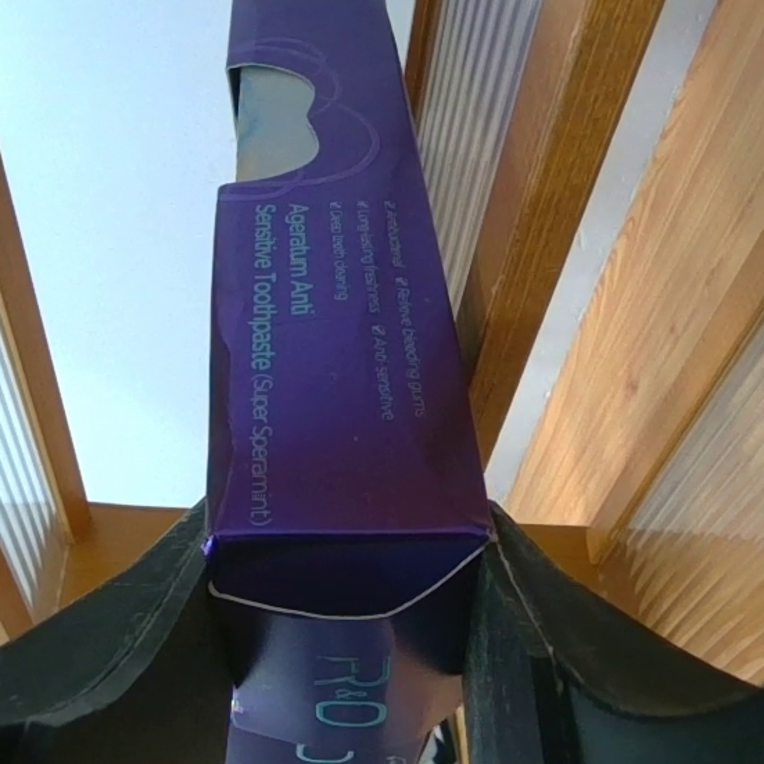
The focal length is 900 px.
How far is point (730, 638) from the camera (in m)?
0.360
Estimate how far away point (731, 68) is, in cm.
36.8
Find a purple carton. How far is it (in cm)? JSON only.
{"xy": [348, 494], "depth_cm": 11.4}
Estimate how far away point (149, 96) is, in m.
0.441
